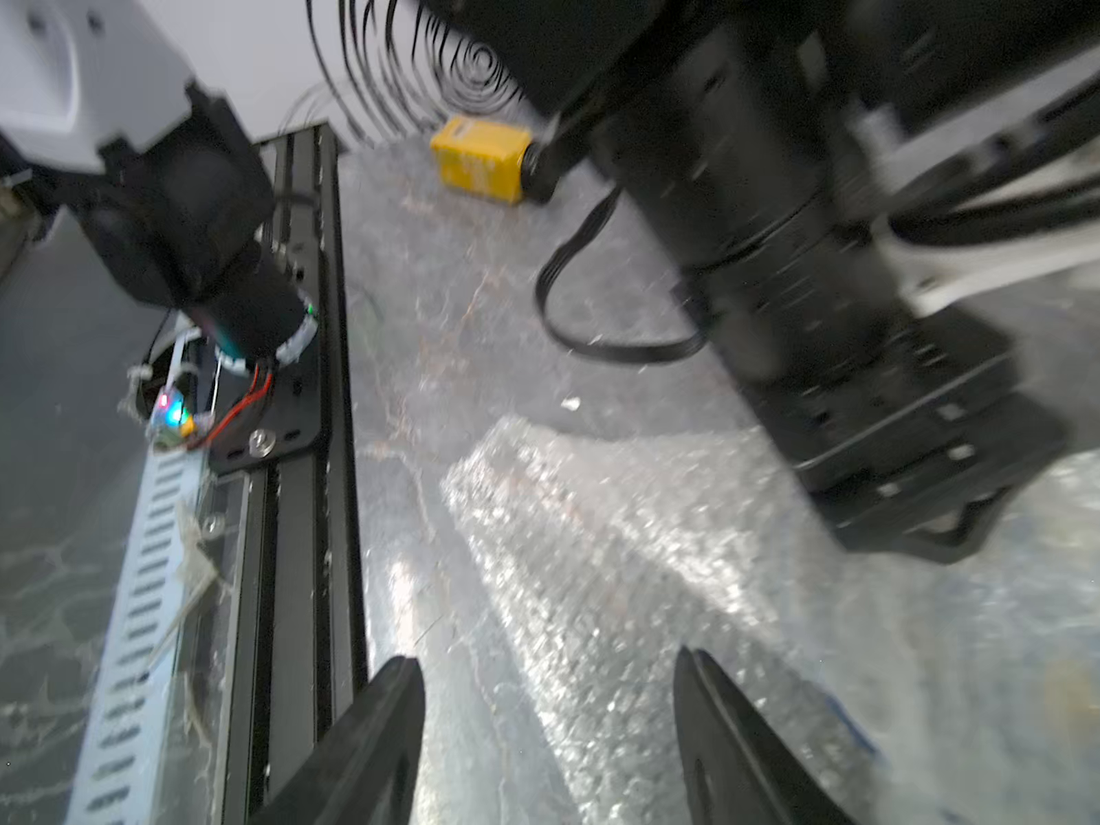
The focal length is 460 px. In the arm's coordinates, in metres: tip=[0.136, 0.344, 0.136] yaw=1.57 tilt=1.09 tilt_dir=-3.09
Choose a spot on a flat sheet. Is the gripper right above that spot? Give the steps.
Flat sheet: at (614, 542)
Where the gripper would land: (581, 723)
Offset right in the picture ≈ 0.020 m
Offset up in the picture ≈ 0.073 m
Picture right, in the arm's axes = (cos(yaw), sin(yaw)) = (cos(1.57), sin(1.57)) = (0.001, 1.000)
Picture up, in the arm's axes = (-sin(yaw), cos(yaw)) = (-1.000, 0.001)
Move = offset right × picture right + offset up × picture up = 0.020 × (0.001, 1.000) + 0.073 × (-1.000, 0.001) = (-0.073, 0.020) m
Goal = tip + move = (0.136, 0.344) + (-0.073, 0.020) = (0.063, 0.364) m
Distance to move = √((-0.073)² + 0.020²) = 0.076 m
Lined up (within 0.02 m)? 0.076 ≥ 0.02, so no
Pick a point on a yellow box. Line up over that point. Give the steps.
Yellow box: at (482, 159)
Where the gripper would land: (581, 723)
Offset right in the picture ≈ -0.064 m
Offset up in the picture ≈ 0.356 m
Picture right, in the arm's axes = (cos(yaw), sin(yaw)) = (cos(1.57), sin(1.57)) = (0.001, 1.000)
Picture up, in the arm's axes = (-sin(yaw), cos(yaw)) = (-1.000, 0.001)
Move = offset right × picture right + offset up × picture up = -0.064 × (0.001, 1.000) + 0.356 × (-1.000, 0.001) = (-0.356, -0.064) m
Goal = tip + move = (0.136, 0.344) + (-0.356, -0.064) = (-0.220, 0.280) m
Distance to move = √((-0.356)² + (-0.064)²) = 0.362 m
Lined up to begin with (within 0.02 m)? 0.362 ≥ 0.02, so no
